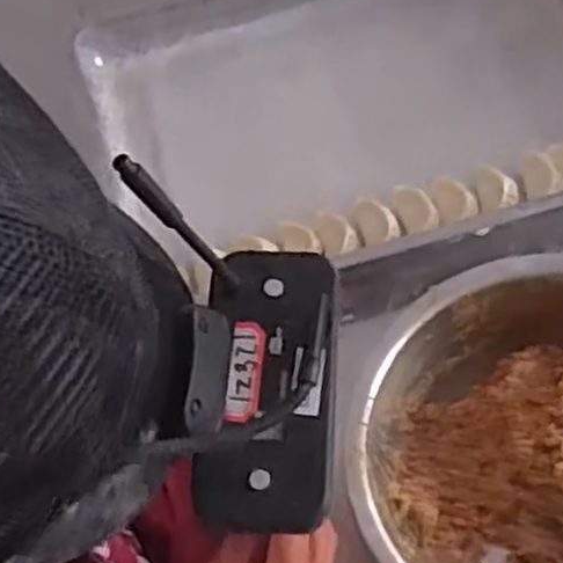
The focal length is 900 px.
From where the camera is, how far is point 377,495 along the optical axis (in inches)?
22.95

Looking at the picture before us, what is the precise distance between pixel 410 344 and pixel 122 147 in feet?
1.183

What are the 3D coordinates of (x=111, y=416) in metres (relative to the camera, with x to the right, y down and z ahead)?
(-0.048, 0.039, 0.262)

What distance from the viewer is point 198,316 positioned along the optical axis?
12.42 inches

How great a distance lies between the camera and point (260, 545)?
19.76 inches

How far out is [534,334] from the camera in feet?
2.274

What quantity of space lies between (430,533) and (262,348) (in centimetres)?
34.4

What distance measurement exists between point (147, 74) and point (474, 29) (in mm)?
315

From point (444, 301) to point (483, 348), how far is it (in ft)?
0.201

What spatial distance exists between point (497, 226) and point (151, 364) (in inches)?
20.64

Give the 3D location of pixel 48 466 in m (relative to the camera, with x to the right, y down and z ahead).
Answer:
(-0.063, 0.051, 0.250)

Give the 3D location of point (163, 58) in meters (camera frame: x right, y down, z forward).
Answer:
(-0.110, -0.212, 0.892)

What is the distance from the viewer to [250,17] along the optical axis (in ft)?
2.945

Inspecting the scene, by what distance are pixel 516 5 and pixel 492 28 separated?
3.6cm

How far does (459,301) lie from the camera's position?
2.128ft

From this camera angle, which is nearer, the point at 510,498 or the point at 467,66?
the point at 510,498

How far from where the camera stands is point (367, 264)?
74.2 cm

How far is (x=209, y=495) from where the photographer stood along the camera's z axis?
0.312 metres

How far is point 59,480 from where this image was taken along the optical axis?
253 millimetres
